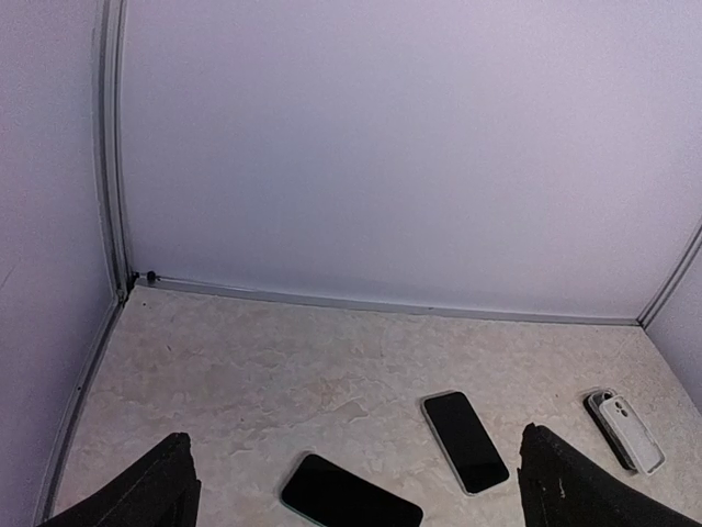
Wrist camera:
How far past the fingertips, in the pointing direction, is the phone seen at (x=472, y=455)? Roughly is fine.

9 inches

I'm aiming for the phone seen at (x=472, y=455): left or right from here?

right

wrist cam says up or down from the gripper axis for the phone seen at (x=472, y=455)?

down

